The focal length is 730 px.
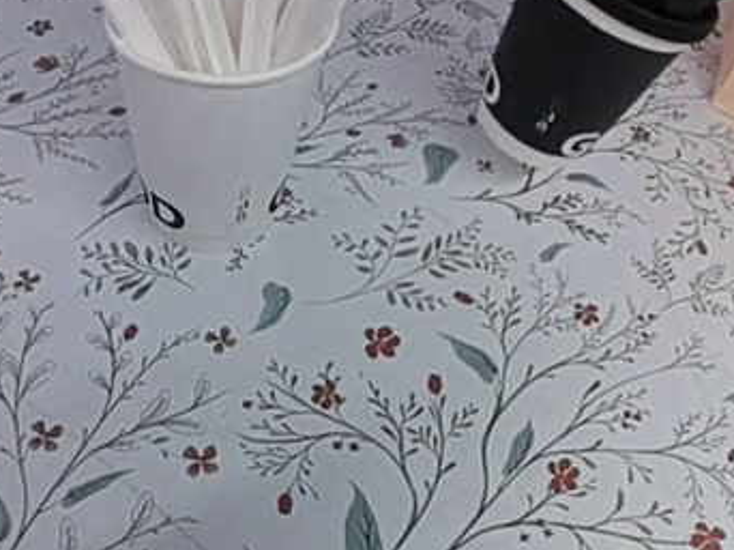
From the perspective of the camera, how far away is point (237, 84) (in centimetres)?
23.9

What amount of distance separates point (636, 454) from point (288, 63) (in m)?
0.218

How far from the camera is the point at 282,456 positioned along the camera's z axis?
275 millimetres

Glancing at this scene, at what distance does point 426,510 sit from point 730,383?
175mm

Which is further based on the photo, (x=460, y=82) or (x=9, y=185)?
(x=460, y=82)

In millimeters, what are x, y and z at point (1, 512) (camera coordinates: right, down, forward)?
(-136, 87, 239)

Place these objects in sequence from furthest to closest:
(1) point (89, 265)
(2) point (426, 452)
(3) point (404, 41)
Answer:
(3) point (404, 41) > (1) point (89, 265) > (2) point (426, 452)

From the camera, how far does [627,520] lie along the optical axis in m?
0.280

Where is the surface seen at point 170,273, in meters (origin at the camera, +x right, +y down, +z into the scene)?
(-0.087, -0.001, 0.317)

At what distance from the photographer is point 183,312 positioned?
0.306 metres

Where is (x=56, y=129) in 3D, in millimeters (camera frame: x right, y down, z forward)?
(-163, -76, 357)

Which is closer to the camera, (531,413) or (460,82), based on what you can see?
(531,413)

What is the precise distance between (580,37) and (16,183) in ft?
0.885

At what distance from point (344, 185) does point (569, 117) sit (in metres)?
0.117

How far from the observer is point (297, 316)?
0.315m

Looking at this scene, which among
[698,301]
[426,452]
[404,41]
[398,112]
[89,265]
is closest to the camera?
[426,452]

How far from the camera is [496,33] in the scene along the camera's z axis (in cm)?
48.0

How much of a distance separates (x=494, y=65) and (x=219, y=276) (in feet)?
0.540

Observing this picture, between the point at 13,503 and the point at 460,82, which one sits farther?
the point at 460,82

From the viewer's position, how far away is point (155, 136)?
0.267 m

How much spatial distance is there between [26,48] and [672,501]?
16.65 inches

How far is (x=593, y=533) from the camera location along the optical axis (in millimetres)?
274

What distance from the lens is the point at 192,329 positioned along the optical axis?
30.1 cm
